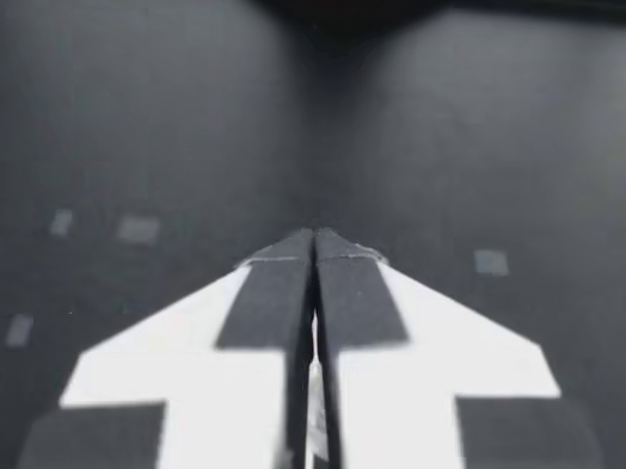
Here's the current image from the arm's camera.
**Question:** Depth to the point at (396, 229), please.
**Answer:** 47.3 cm

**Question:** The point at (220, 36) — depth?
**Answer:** 60.4 cm

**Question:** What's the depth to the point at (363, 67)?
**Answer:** 58.8 cm

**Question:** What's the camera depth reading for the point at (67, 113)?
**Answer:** 52.8 cm

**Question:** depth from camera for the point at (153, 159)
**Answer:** 50.2 cm

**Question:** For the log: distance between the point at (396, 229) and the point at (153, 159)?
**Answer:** 16.6 cm

